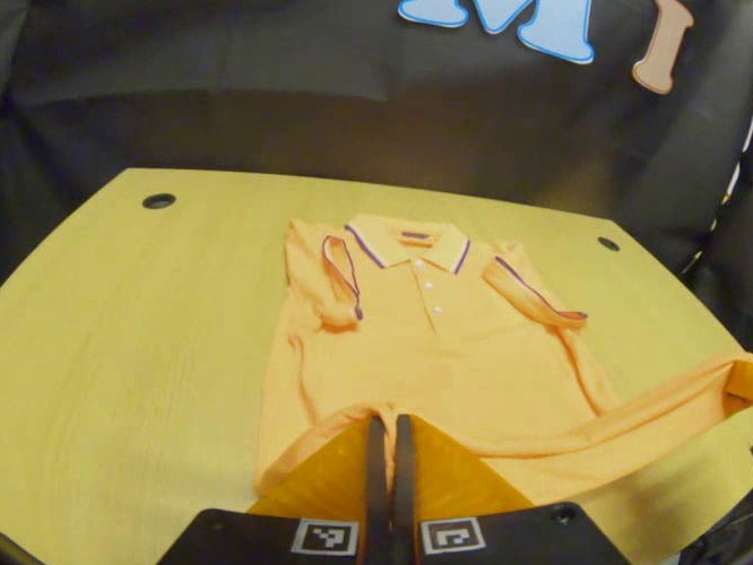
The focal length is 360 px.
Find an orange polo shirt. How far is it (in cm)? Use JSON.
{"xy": [430, 329], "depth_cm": 38.3}
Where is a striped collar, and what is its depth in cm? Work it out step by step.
Location: (395, 238)
Opposite edges: (356, 238), (467, 251)
Span in the image = √((467 − 356)² + (251 − 238)²) = 112 px
Physical span ≈ 16.4 cm
Distance = focal length × physical span / span in the image = 360 × 16.4 / 112 = 52.7 cm
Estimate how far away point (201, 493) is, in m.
0.183
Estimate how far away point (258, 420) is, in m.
0.251
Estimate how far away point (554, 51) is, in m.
0.511
